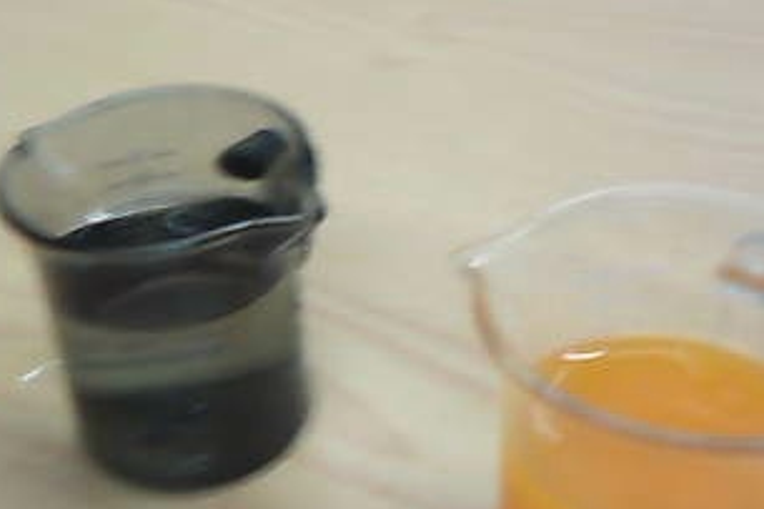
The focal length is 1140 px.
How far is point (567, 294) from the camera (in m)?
0.19
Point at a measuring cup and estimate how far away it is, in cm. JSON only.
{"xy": [166, 206], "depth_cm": 23.6}
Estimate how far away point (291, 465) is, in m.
0.23
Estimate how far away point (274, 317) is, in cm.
21.3
